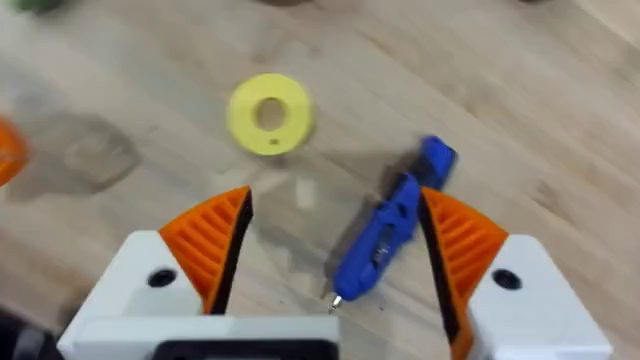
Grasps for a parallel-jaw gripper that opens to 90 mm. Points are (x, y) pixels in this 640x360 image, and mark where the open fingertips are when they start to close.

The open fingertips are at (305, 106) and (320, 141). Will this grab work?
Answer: No

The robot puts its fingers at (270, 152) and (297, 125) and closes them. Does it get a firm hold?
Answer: No

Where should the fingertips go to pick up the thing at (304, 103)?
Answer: [[224, 132], [272, 114]]

